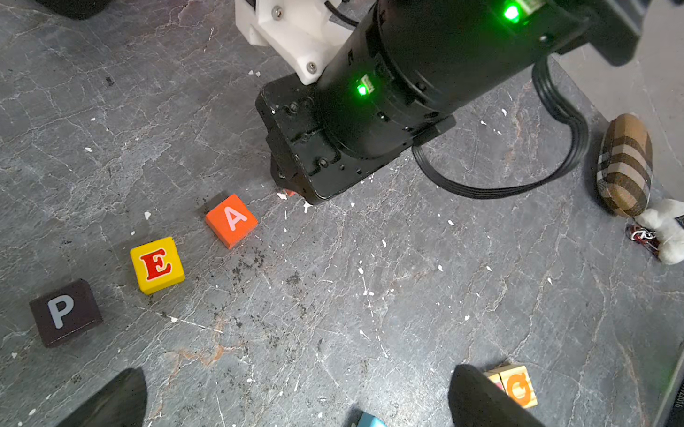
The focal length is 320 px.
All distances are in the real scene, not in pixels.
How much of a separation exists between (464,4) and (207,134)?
0.232 metres

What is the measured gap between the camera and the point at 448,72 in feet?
0.379

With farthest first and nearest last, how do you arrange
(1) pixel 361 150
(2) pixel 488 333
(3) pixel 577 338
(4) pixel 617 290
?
(4) pixel 617 290 → (3) pixel 577 338 → (2) pixel 488 333 → (1) pixel 361 150

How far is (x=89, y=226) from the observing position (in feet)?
0.683

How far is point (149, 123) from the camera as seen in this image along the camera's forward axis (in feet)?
0.821

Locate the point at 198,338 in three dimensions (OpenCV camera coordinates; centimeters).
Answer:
(-10.4, 8.4, 21.5)

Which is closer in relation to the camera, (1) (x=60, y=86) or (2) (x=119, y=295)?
(2) (x=119, y=295)

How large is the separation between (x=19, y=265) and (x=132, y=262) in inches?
2.71

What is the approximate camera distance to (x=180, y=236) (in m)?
0.232

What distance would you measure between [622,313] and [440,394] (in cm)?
25.9

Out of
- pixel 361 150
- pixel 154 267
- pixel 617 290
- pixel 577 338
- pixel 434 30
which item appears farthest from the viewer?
pixel 617 290

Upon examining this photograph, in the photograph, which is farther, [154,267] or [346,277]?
[346,277]

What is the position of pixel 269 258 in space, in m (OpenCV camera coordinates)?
(-0.061, 0.035, 0.255)

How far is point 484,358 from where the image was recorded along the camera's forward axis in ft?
1.001

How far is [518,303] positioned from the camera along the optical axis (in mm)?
343

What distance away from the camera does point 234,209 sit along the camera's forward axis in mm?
241

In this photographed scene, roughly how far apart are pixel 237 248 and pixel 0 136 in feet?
0.637

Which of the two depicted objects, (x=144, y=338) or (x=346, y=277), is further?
(x=346, y=277)

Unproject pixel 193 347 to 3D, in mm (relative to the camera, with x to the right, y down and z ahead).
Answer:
(-107, 89, 212)

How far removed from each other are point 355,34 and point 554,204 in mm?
380

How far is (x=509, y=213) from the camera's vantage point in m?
0.382

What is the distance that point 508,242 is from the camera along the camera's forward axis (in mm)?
365

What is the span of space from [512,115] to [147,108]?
436mm
